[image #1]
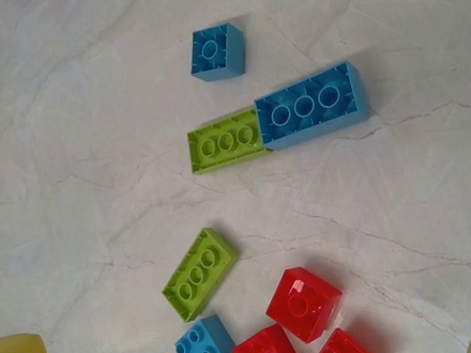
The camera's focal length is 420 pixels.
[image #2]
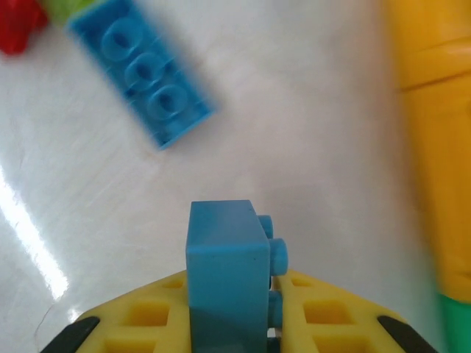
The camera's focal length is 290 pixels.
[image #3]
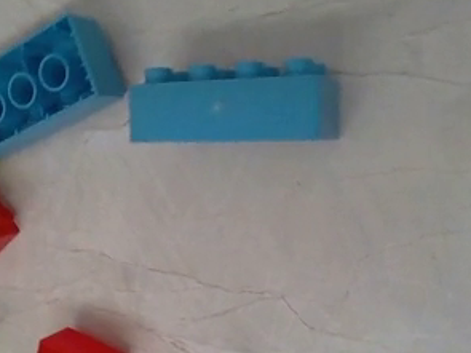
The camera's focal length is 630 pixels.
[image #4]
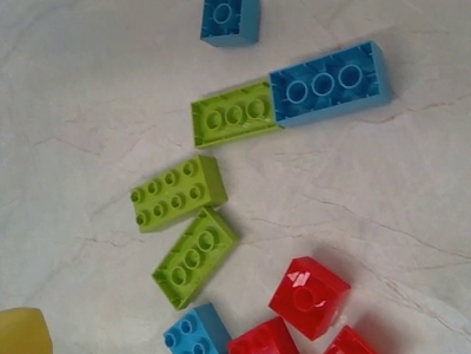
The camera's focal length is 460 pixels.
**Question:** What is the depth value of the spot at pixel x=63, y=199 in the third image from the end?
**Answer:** 14.4 centimeters from the camera.

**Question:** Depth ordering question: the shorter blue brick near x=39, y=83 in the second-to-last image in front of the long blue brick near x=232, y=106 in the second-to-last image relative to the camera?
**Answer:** No

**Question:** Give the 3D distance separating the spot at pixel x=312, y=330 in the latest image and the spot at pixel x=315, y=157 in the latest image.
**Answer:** Best guess: 9.7 centimeters.

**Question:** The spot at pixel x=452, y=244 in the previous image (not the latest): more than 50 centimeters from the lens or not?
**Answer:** No

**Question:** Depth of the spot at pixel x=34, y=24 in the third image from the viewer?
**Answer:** 25.8 centimeters, roughly.

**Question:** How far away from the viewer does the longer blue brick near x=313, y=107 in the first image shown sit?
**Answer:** It's about 24.6 centimeters away.

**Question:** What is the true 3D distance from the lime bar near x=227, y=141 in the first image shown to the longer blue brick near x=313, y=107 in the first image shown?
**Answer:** They're about 7.4 centimeters apart.

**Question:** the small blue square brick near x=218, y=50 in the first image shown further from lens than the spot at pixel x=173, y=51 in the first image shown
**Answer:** No

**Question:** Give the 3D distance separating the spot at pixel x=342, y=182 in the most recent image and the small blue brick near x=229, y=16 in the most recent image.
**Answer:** Approximately 12.5 centimeters.

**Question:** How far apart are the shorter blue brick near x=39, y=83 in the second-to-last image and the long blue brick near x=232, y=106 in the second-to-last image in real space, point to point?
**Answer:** Approximately 8.2 centimeters.

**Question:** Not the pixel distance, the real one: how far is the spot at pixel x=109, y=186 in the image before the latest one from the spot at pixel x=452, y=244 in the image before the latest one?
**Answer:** Roughly 13.0 centimeters.

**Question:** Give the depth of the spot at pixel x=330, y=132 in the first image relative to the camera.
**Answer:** The camera is 26.2 centimeters from the spot at pixel x=330, y=132 in the first image.

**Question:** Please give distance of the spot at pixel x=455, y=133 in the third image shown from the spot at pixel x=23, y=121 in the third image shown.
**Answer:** Straight line: 16.0 centimeters.

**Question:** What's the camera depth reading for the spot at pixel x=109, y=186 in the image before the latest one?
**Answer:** 25.1 centimeters from the camera.

